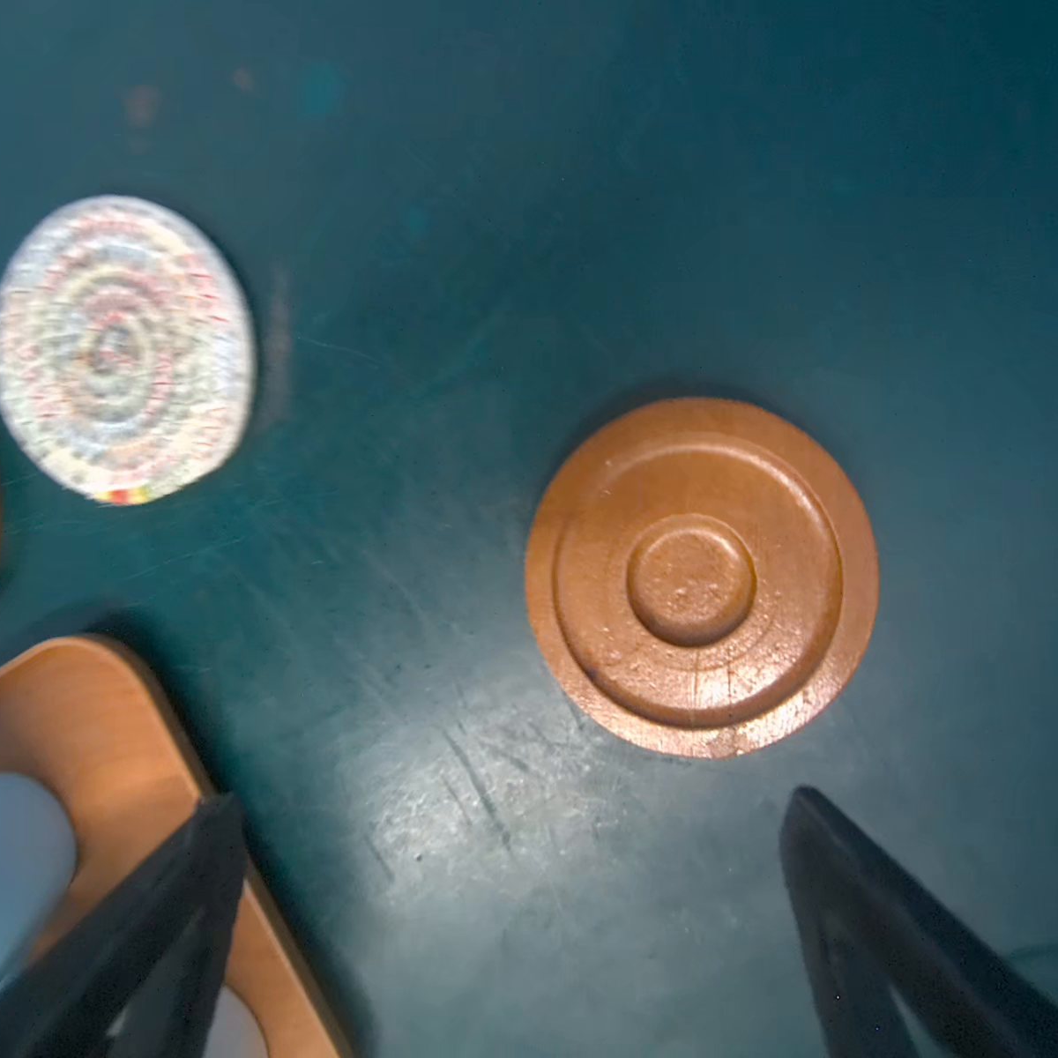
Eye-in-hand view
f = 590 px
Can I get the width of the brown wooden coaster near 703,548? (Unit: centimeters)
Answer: 10.9 centimetres.
